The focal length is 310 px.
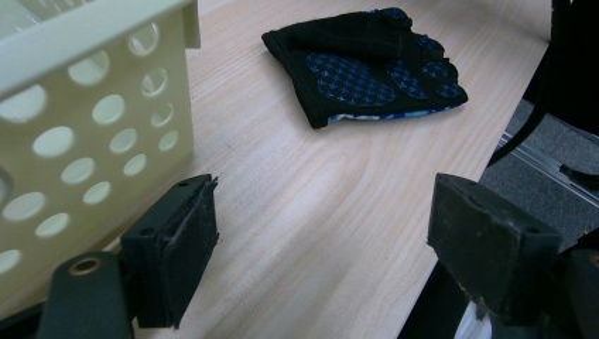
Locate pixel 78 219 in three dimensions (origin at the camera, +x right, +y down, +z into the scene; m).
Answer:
(-0.074, 0.017, 0.102)

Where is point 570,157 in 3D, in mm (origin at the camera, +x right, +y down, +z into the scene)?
(967, -44, 1087)

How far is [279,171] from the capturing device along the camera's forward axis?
5.69 inches

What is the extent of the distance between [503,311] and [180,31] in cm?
10.6

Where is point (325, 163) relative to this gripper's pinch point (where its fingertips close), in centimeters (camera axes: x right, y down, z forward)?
(0.3, -1.1, 3.9)

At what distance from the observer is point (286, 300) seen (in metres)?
0.116

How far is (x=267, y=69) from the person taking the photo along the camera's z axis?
17.8 cm

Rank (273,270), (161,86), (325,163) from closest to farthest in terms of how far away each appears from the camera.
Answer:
1. (161,86)
2. (273,270)
3. (325,163)

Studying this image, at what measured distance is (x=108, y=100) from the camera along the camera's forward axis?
3.14 inches

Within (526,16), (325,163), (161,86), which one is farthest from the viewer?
(526,16)

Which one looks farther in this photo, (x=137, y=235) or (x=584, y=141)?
(x=584, y=141)

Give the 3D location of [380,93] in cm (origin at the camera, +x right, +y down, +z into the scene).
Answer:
(4.4, -4.2, 16.8)

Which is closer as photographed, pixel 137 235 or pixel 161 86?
pixel 137 235

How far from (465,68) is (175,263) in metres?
0.225

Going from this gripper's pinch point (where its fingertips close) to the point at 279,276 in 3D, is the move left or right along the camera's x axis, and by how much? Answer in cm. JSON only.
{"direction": "left", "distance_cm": 1.8}

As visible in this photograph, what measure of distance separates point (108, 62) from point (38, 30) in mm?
19

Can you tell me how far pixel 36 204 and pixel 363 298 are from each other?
4.46 inches

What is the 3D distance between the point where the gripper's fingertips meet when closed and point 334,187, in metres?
0.033

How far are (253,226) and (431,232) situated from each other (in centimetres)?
6.9

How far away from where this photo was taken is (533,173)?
1.031 m

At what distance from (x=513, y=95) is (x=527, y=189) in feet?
3.259

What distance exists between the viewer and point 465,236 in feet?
0.254

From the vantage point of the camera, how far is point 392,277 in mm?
129

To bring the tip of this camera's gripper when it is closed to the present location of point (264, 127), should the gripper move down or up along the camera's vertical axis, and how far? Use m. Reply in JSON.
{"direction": "up", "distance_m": 0.029}

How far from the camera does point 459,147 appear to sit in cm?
17.5

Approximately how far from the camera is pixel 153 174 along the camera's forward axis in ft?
0.402
